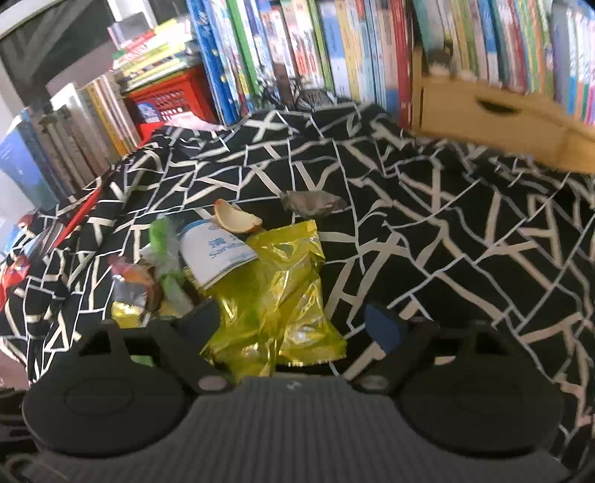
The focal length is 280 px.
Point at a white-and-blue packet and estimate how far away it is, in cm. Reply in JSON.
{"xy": [216, 253], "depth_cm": 25.8}
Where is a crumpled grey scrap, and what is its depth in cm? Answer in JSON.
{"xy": [312, 203], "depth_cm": 29.6}
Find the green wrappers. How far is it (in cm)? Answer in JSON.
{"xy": [164, 242], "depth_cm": 27.2}
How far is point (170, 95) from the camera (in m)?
0.463
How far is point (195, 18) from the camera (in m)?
0.328
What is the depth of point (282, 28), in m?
0.345
